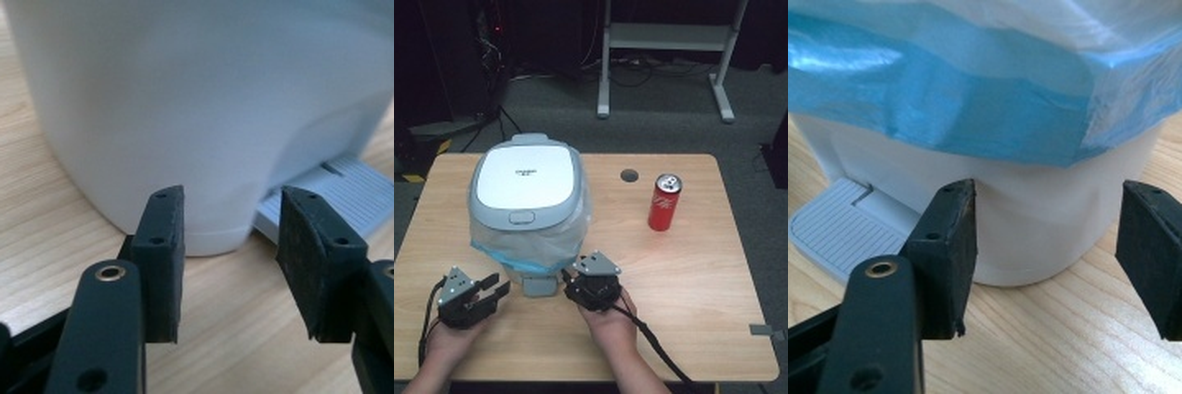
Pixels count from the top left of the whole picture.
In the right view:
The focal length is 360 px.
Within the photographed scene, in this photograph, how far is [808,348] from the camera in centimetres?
6.7

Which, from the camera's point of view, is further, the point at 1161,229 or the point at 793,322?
the point at 793,322

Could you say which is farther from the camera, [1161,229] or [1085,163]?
[1085,163]

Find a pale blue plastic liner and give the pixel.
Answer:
(943, 90)

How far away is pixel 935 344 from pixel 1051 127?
0.107m

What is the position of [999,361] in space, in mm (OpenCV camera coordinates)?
(6, 67, 145)

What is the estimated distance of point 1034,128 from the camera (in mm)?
92

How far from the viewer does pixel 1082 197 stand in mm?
133

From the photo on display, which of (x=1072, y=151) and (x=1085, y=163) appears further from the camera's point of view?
(x=1085, y=163)

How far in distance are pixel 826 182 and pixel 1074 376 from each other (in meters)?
0.168

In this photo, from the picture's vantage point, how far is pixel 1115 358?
0.469 ft

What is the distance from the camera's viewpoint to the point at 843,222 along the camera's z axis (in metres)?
0.169

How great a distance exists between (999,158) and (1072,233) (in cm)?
6.3

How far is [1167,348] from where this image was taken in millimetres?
144

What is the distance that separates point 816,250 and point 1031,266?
92 mm

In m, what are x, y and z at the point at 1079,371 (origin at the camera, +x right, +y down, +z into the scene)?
(0.038, 0.071, 0.140)

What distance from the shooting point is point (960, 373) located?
143 mm

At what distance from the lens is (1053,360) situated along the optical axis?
5.66 inches
